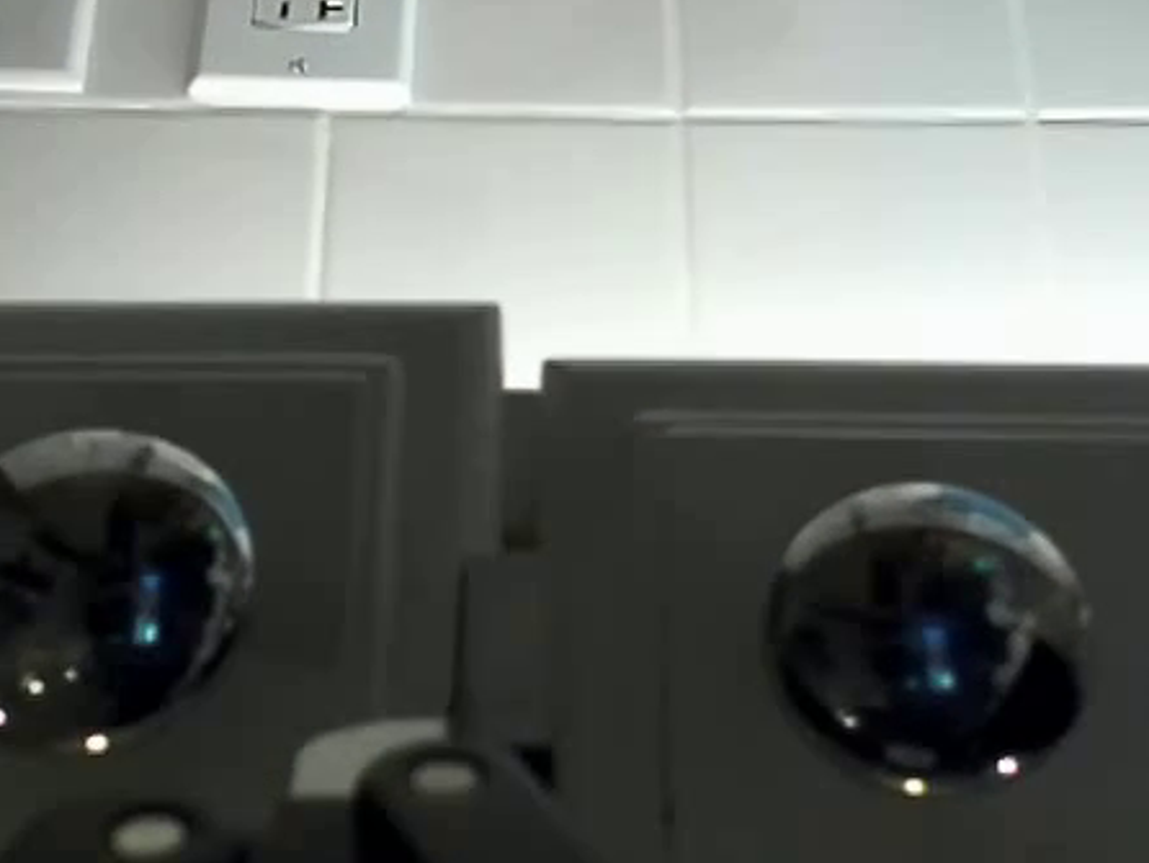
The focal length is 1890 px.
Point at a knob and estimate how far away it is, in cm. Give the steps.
Position in the image: (91, 562)
Endpoints: (67, 751), (98, 431)
Apparent size = sqrt((98 - 67)**2 + (751 - 431)**2) = 321 px
Physical size ~ 2.9 cm
Depth = focal length * physical size / apparent size = 1890 * 2.9 / 321 = 17.1 cm
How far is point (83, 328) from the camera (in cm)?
19.9
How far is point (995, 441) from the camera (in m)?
0.204
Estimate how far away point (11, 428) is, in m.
0.193
